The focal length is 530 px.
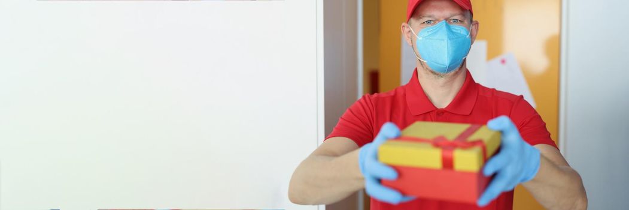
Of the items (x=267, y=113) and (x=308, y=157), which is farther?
(x=267, y=113)

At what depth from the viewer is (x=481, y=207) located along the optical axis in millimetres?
1363

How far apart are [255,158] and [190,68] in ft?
1.32

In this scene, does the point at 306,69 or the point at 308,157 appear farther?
the point at 306,69

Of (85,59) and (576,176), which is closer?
(576,176)

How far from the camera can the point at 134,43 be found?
1926mm

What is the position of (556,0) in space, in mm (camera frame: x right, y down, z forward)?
(937, -402, 2057)

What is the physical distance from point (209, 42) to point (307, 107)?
0.43 metres

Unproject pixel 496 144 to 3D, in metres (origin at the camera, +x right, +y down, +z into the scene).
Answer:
(0.31, 0.07, 0.90)

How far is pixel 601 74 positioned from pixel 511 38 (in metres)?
0.35

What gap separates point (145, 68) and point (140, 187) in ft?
1.43

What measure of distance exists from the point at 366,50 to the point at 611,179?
43.1 inches

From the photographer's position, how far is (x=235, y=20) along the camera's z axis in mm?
1878

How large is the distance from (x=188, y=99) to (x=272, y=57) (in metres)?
0.35

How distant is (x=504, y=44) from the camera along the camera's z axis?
84.0 inches

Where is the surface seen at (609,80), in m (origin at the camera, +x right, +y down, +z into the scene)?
(1.10, -0.09, 1.98)

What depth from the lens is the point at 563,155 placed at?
206cm

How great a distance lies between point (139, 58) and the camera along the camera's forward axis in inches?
75.9

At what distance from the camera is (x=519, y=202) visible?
2146 mm

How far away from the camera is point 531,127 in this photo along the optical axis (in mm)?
1336

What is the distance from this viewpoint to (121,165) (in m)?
1.96
